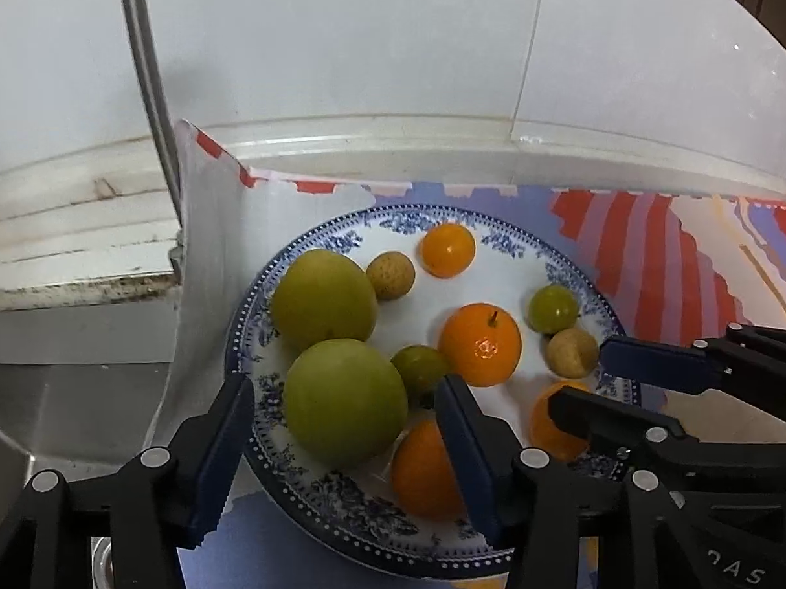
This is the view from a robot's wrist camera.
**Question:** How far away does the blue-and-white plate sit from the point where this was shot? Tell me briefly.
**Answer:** The depth is 136 mm.

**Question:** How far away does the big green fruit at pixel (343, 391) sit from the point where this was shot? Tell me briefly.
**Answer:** The depth is 134 mm.

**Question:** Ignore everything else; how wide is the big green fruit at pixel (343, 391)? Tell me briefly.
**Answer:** Around 45 mm across.

